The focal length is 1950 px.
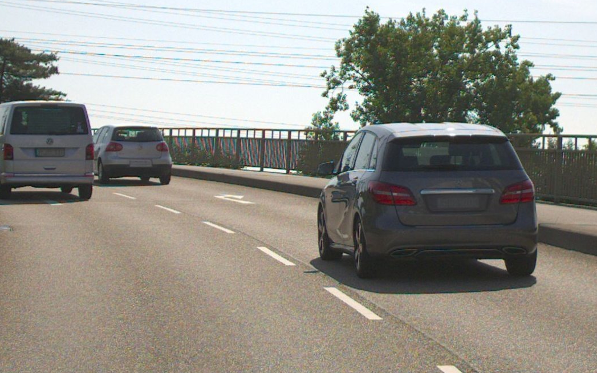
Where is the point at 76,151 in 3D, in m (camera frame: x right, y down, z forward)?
(-4.25, -0.67, 37.38)

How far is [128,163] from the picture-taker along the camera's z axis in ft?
153

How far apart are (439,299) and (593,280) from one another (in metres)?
2.39

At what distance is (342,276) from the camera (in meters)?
20.0

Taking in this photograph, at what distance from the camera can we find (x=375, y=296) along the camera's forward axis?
698 inches

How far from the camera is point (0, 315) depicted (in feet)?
53.4

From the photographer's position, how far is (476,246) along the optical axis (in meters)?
18.1

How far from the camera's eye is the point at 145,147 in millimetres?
46335

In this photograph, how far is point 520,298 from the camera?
1744cm

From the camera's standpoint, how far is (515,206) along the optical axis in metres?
18.2

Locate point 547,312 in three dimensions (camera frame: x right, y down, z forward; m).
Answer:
(2.06, 1.04, 16.14)

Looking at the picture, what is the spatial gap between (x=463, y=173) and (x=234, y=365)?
583 cm

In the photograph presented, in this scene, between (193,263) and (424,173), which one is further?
(193,263)

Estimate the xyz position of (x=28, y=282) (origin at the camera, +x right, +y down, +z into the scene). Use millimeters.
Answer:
(-2709, 952, 19649)

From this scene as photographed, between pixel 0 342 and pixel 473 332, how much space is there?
11.5 ft

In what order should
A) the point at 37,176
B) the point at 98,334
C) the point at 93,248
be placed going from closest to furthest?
the point at 98,334
the point at 93,248
the point at 37,176

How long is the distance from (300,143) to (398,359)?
41444mm

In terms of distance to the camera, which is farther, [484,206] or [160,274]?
[160,274]

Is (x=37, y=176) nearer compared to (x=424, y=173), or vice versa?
(x=424, y=173)

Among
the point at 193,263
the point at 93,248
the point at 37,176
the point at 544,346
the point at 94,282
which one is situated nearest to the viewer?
the point at 544,346

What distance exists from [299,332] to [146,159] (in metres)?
31.8

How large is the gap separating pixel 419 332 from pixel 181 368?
2.67 m

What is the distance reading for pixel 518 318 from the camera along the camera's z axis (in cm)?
1569
